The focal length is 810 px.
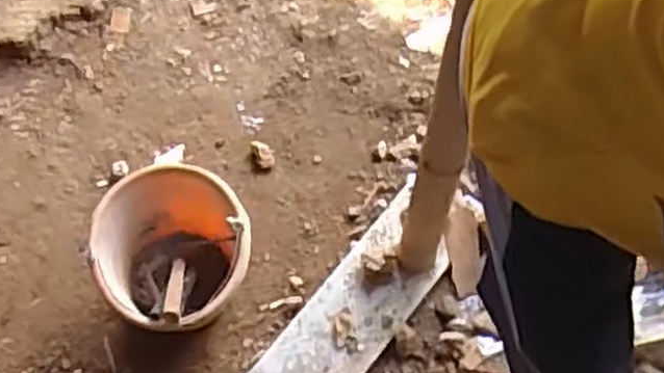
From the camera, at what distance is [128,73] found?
1683mm

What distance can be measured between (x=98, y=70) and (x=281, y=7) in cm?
41.5

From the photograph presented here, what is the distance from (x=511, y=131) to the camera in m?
0.658

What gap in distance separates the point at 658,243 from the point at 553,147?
12.0cm

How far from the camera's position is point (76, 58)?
1680 mm

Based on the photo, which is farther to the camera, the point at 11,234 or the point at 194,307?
the point at 11,234

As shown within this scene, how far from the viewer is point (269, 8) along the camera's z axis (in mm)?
1740

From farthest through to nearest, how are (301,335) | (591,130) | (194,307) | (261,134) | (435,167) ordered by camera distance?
(261,134) > (301,335) > (194,307) > (435,167) > (591,130)

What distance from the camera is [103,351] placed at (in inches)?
55.44

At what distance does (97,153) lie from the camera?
160.0 cm

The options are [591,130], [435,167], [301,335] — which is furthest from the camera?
[301,335]

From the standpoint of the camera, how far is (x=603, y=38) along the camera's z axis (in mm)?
572

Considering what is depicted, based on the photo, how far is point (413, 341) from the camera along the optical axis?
141.8cm

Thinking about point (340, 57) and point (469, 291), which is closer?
point (469, 291)

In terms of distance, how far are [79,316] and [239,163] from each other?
0.416 m

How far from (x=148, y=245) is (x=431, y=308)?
0.510 metres

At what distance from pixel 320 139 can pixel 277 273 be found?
297 mm

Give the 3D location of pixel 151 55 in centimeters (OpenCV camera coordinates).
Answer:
(-38.4, -27.9, 169.2)

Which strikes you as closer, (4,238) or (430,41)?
(4,238)

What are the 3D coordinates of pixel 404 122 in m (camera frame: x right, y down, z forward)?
(0.143, -0.130, 1.636)

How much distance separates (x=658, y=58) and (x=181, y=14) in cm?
137.0

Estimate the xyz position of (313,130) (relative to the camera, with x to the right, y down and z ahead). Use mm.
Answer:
(-38, -113, 1629)

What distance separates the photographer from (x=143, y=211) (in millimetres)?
1393
